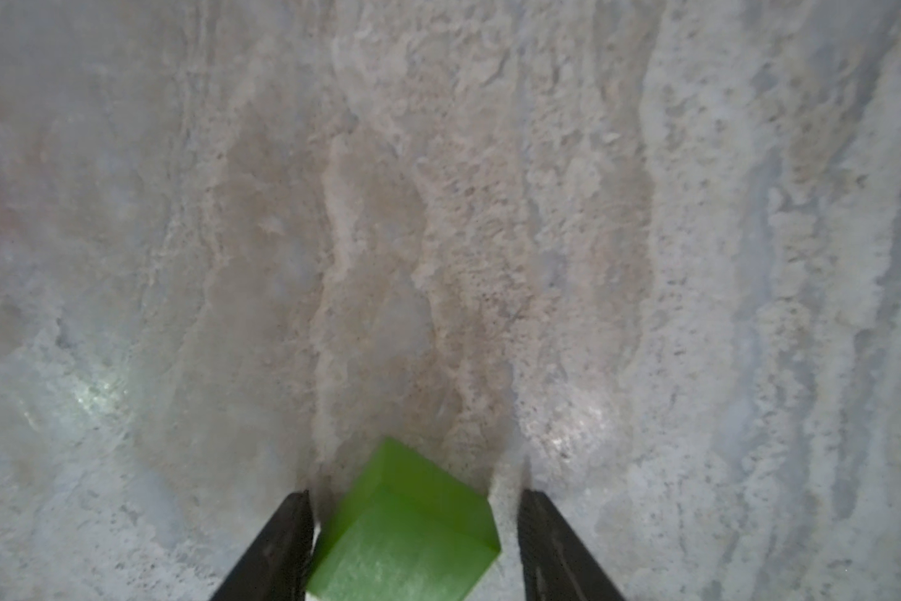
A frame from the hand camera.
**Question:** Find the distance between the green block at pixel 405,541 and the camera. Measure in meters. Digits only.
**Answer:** 0.083

